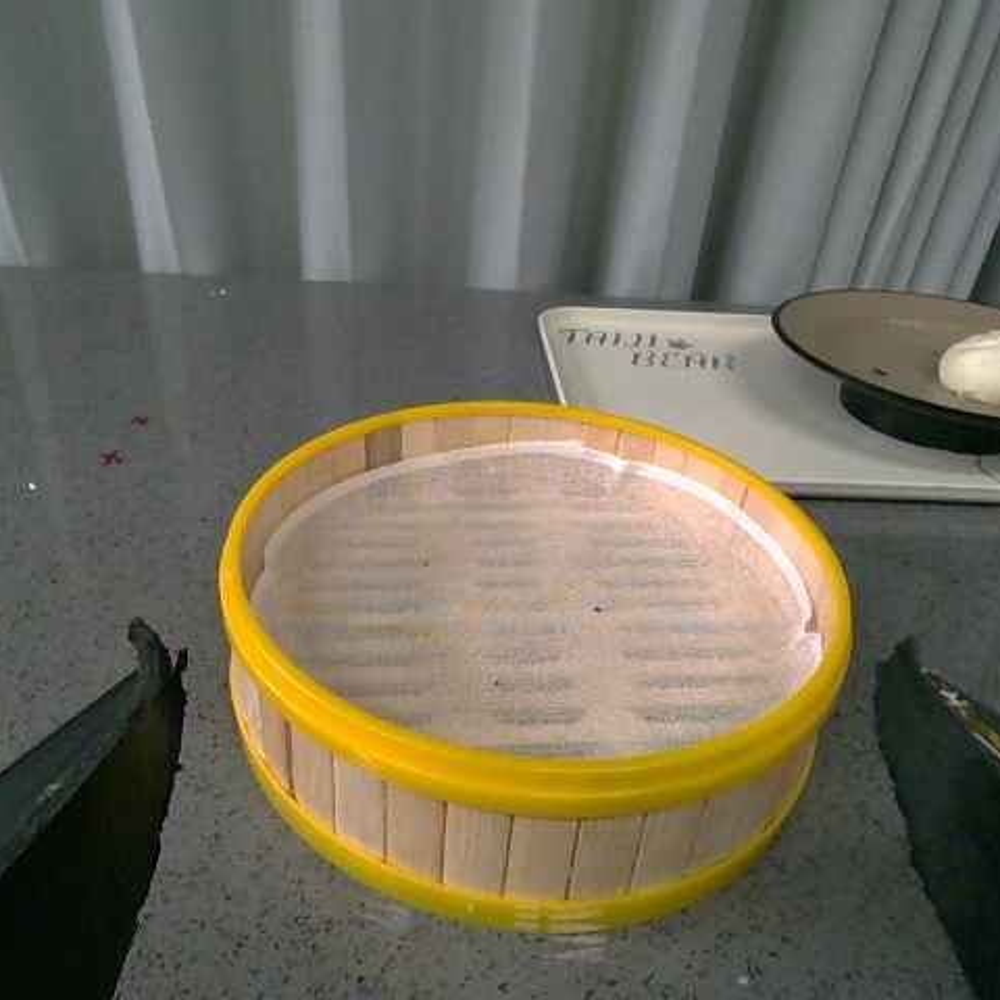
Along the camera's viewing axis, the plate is 58 centimetres out.
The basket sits 22 centimetres from the camera.
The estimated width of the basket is 19 centimetres.
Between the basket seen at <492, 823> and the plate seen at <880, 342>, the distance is 51 centimetres.
